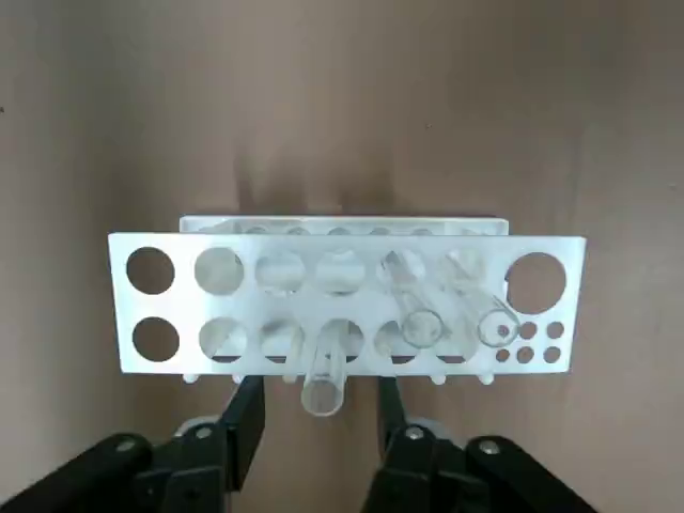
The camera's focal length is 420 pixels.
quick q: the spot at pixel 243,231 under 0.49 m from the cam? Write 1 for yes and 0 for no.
1
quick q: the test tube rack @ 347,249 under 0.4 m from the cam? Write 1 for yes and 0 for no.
1
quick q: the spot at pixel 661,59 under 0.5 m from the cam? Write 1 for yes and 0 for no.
1
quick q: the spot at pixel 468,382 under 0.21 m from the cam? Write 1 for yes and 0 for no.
0
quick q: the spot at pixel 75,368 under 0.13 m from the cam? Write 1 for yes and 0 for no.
0
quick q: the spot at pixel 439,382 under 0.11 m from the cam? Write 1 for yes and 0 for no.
0
